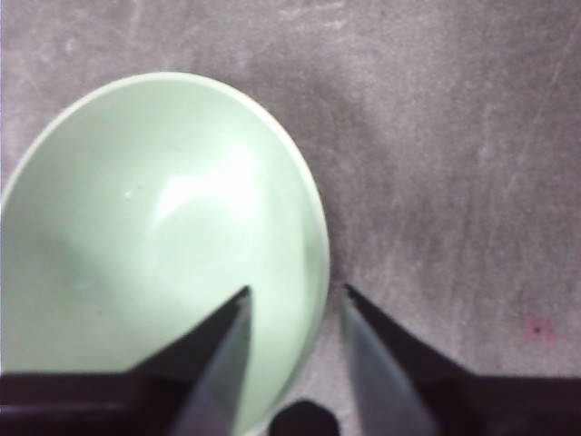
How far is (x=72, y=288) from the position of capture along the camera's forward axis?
0.599 ft

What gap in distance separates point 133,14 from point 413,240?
19.3 cm

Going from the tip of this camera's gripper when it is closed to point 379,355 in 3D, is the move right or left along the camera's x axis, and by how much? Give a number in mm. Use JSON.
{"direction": "right", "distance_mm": 19}

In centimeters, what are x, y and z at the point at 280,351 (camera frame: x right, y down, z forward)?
(-0.7, 5.0, 15.2)

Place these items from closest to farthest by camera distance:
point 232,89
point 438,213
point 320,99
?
1. point 232,89
2. point 438,213
3. point 320,99

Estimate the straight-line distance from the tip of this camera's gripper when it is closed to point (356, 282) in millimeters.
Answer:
44

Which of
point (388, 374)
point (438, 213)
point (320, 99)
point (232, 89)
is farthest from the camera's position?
point (320, 99)

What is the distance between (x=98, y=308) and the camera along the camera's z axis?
18.7cm

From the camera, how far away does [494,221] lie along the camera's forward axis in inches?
6.23

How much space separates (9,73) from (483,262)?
0.935 ft

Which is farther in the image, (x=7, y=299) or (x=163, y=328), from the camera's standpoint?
(x=163, y=328)

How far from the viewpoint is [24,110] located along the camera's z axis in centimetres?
24.2

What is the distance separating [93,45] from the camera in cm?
23.3

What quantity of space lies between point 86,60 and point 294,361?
0.20 m

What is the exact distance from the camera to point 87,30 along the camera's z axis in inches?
9.29

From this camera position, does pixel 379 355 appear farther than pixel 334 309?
No

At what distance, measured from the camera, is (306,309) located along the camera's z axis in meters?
0.15

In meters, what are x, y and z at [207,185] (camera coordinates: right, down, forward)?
(-0.043, -0.015, 0.196)

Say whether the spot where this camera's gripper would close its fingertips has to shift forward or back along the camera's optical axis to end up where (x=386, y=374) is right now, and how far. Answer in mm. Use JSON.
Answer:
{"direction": "back", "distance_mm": 45}

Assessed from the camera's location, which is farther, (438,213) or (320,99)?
(320,99)

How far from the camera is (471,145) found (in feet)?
0.54

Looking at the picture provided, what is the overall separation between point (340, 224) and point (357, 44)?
0.270ft

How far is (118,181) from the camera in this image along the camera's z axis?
7.47 inches

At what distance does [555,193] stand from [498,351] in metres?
0.06

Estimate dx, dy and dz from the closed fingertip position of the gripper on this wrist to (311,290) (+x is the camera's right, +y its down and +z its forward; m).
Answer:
(0.005, 0.001, 0.013)

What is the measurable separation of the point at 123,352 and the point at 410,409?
0.15 meters

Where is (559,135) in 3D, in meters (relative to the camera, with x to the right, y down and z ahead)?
(0.099, -0.031, 0.156)
